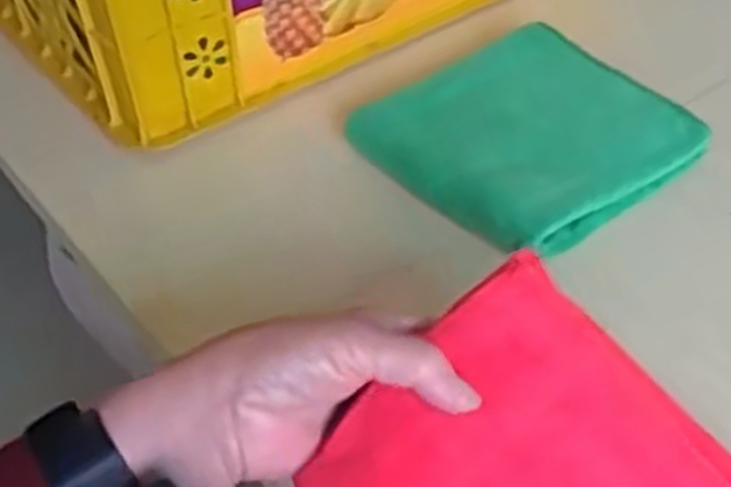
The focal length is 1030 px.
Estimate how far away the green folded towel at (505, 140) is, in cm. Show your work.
Edges: (345, 127), (708, 145)
True span ≈ 23.5 cm
Apparent span = sqrt((708 - 345)^2 + (145 - 127)^2) = 363 px
Depth = focal length * true span / apparent span = 1030 * 23.5 / 363 = 66.7 cm
